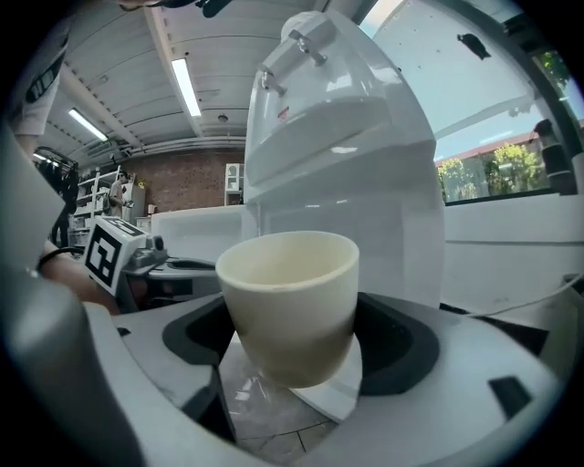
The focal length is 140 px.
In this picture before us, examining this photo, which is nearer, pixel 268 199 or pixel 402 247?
pixel 402 247

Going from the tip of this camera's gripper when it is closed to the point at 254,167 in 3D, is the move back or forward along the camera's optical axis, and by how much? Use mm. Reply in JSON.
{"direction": "forward", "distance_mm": 93}

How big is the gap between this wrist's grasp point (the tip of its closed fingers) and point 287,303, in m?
0.066

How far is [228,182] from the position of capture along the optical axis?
2.972 meters

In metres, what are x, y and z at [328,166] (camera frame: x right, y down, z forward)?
(0.037, -0.065, 0.129)

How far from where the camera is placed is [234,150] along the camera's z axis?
3206 millimetres

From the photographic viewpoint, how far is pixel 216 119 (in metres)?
2.464

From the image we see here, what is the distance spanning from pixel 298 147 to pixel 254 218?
18.4 cm

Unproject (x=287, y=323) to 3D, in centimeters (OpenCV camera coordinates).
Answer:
(-0.2, 3.7, 4.9)

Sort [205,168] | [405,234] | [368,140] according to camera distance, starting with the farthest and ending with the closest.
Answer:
[205,168], [405,234], [368,140]

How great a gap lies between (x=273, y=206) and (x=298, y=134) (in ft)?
0.504

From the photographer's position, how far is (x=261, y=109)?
26.2 centimetres

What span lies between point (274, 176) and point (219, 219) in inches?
7.24

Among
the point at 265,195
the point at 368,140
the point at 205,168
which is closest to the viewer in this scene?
the point at 368,140

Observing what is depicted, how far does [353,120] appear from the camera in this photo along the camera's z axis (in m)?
0.100

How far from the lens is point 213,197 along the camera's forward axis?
313.4 cm

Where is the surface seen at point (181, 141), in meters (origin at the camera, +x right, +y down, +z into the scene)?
(-2.812, -2.243, 2.540)

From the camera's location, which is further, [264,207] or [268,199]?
[264,207]

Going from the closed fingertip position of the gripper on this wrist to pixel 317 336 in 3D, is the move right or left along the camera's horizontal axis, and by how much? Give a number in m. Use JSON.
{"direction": "right", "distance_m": 0.018}

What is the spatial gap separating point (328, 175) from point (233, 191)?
3.303 meters

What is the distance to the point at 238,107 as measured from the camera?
2218 millimetres

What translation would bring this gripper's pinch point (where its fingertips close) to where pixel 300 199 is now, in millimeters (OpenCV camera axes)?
(20, -102, 105)

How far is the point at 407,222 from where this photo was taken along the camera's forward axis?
0.392 ft

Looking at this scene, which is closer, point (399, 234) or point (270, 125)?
point (399, 234)

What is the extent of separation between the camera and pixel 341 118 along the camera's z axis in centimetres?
10.3

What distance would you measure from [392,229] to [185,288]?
0.794ft

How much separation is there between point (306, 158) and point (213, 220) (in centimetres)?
25.4
